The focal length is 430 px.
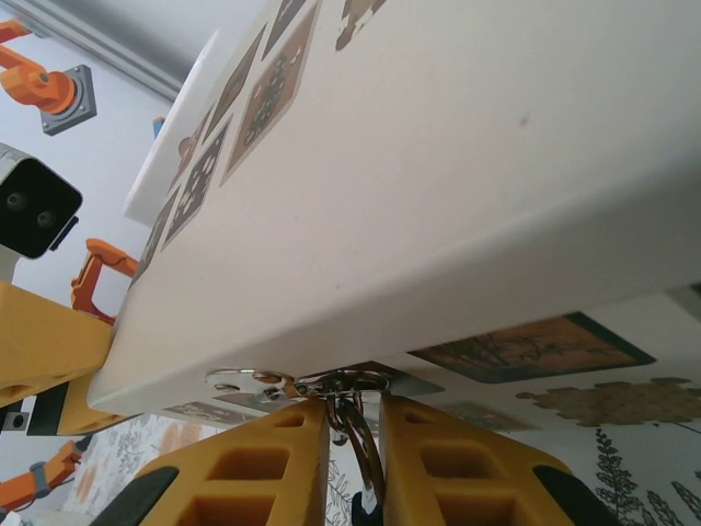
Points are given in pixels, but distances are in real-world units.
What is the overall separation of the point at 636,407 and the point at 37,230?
0.833 ft

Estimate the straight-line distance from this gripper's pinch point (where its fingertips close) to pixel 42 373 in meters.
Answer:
0.110

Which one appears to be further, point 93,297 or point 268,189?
point 93,297

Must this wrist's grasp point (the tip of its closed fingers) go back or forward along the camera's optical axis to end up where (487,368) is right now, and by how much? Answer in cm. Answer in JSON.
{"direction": "back", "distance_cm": 2.3}

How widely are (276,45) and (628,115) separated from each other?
113 mm

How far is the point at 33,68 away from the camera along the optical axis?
627mm

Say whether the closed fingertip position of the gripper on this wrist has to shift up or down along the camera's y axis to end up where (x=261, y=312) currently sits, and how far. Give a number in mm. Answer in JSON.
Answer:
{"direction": "up", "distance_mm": 27}

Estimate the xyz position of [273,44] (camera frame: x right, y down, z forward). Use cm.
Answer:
(-2.3, -6.5, 12.8)

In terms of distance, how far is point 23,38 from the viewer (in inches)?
24.53

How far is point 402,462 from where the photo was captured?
6.6 cm

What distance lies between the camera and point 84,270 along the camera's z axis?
25.35 inches

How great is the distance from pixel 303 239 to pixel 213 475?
1.49 inches

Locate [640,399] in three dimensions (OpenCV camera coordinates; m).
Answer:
(0.051, 0.024, 0.075)

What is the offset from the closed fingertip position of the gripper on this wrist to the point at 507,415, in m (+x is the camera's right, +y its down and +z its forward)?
(0.035, 0.001, 0.004)

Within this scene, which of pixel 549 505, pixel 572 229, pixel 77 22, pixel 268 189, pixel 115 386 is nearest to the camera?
pixel 572 229

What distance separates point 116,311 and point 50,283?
3.79 inches

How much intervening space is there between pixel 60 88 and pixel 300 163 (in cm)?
75.5

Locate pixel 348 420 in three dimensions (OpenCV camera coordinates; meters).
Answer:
(-0.001, 0.033, 0.091)

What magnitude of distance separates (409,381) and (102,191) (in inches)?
28.27

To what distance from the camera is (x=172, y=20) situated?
2.113 feet

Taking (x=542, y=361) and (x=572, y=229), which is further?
(x=542, y=361)

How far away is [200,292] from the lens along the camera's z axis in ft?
0.301

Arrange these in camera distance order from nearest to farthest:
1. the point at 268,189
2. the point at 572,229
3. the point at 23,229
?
the point at 572,229, the point at 268,189, the point at 23,229

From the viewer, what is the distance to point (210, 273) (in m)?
0.091

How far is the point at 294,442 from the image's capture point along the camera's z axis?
0.237 feet

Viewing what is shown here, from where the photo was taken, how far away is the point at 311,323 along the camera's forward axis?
0.057m

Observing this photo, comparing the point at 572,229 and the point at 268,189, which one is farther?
the point at 268,189
